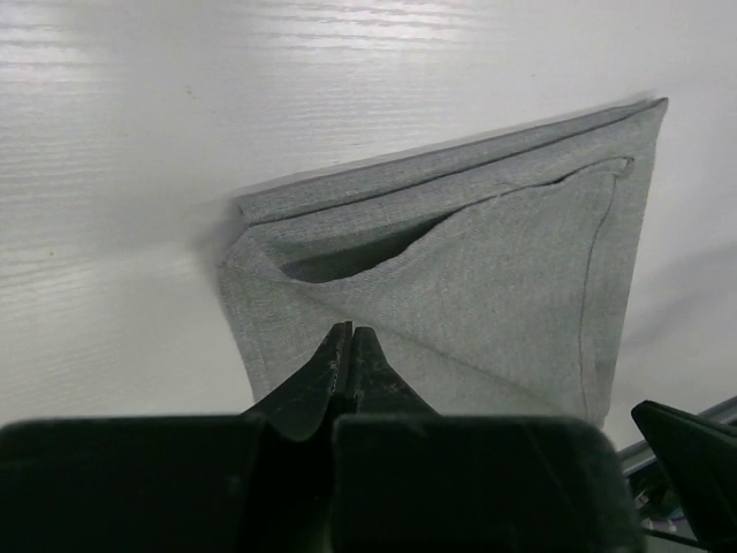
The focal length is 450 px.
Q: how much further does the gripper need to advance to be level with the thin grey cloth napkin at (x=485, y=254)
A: 3.3in
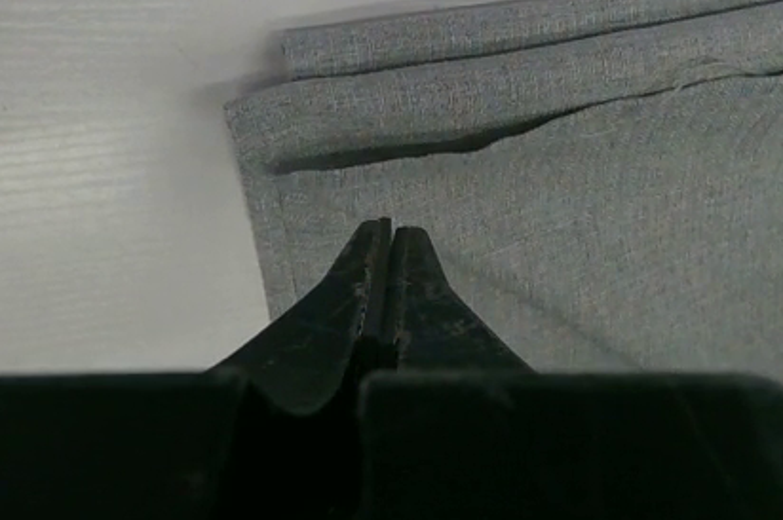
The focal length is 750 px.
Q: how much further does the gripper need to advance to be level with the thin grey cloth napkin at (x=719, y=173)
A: 2.6in
